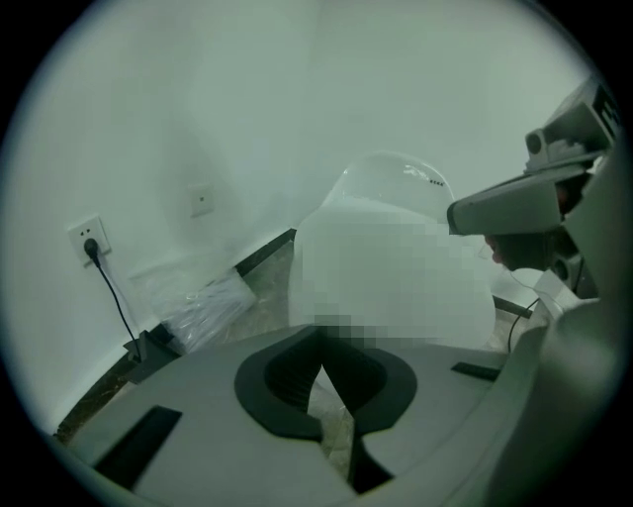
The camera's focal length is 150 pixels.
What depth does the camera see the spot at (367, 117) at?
I'd estimate 51.3 cm.
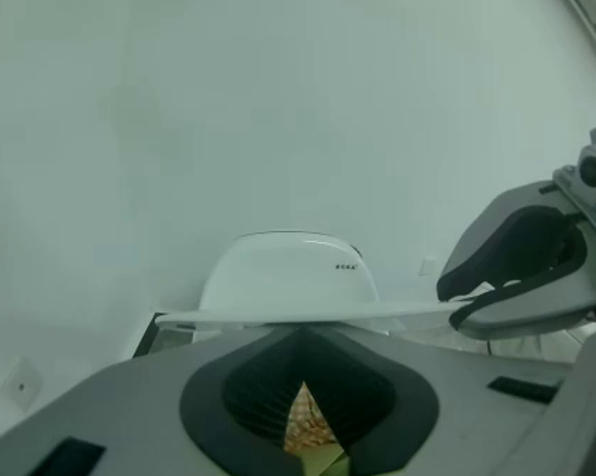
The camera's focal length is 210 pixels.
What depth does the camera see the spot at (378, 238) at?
I'd estimate 69.1 cm.
